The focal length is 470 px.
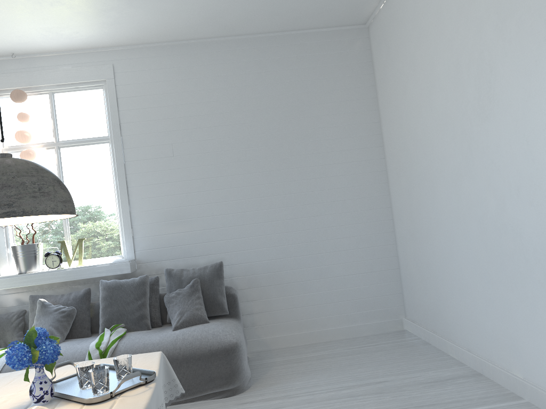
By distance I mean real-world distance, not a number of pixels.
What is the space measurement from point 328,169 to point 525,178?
278 cm

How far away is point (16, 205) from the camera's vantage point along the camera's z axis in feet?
6.68

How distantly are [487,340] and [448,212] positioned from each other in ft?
3.66

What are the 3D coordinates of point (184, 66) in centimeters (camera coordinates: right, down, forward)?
(-104, -171, 553)

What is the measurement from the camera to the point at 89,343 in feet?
14.4

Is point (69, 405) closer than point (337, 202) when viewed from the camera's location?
Yes

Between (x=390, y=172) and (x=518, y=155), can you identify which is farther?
(x=390, y=172)

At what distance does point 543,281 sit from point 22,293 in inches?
200

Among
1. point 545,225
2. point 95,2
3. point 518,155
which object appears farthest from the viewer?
point 95,2

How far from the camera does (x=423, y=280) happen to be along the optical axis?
16.2 ft

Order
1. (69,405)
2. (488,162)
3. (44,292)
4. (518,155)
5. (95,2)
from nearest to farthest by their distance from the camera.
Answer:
(69,405), (518,155), (488,162), (95,2), (44,292)

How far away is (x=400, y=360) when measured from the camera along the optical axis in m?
4.46

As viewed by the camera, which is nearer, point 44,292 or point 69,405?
point 69,405

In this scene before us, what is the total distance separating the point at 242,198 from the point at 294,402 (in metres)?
2.50

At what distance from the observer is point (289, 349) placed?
533cm

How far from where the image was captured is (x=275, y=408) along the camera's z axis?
3668mm

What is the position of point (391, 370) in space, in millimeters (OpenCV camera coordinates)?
(1055, 1407, 4223)

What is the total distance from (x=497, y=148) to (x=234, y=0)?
291 centimetres

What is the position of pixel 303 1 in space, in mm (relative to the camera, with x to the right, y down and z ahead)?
(312, -2192, 4889)

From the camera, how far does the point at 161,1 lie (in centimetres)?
454

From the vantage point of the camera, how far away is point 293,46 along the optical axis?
18.5 feet

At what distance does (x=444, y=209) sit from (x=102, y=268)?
139 inches

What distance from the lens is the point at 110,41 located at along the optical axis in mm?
5294
